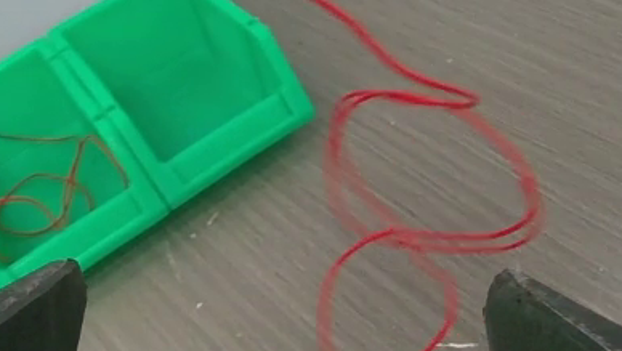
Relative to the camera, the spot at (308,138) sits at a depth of 51 centimetres.
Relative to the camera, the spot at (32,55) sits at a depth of 52 centimetres.
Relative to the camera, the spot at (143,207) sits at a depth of 45 centimetres.
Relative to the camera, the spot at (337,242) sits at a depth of 45 centimetres.
